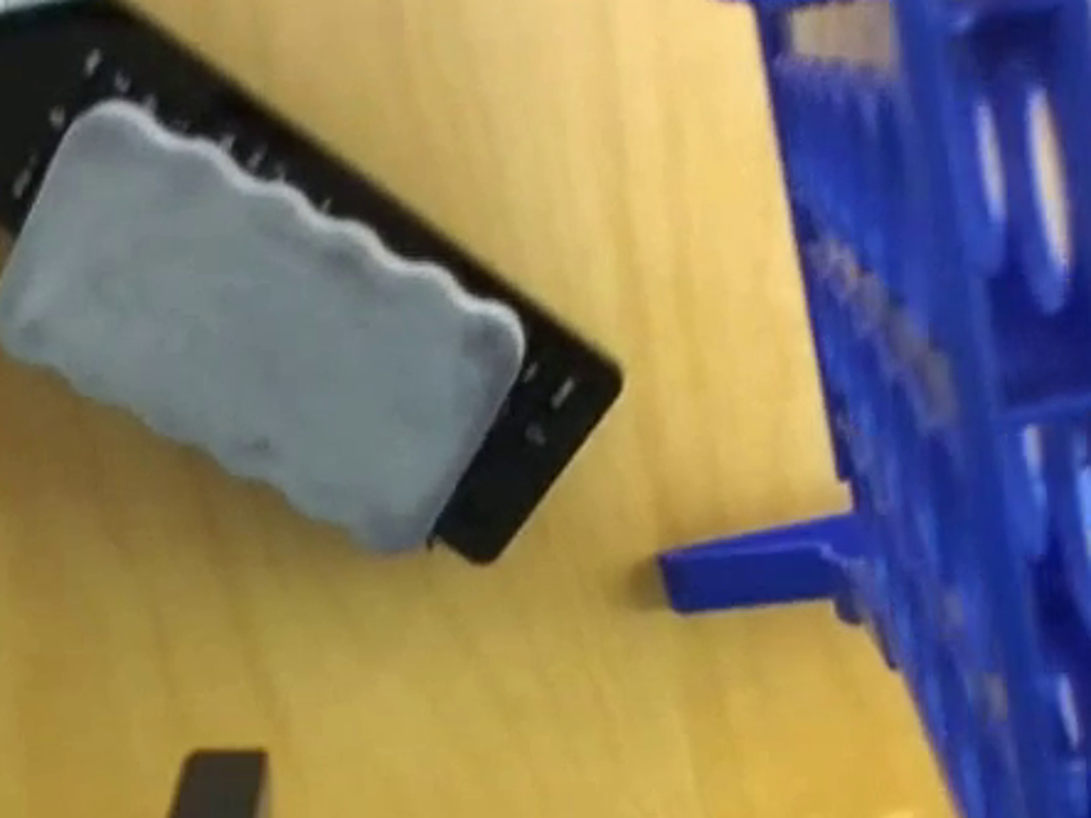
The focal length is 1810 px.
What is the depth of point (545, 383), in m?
0.384
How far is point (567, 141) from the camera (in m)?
0.396
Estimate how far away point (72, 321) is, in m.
0.373
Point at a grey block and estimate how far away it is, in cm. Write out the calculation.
Position in the image: (225, 311)
Opposite edges: (33, 207), (475, 447)
Size in the image = √((475 - 33)² + (447 - 207)²) = 503 px
Real size ≈ 10.2 cm
Depth = focal length × real size / size in the image = 1810 × 10.2 / 503 = 36.7 cm
